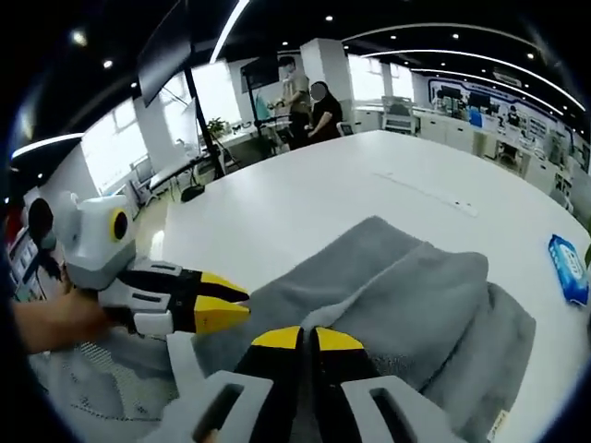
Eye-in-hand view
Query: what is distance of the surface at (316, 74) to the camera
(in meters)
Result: 3.19 meters
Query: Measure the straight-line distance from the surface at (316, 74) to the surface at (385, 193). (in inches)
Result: 174 inches
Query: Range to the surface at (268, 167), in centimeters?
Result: 66 centimeters
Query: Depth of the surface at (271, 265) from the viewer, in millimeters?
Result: 287 millimeters
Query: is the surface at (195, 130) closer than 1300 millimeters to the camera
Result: yes
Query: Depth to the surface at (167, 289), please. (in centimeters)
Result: 15 centimeters
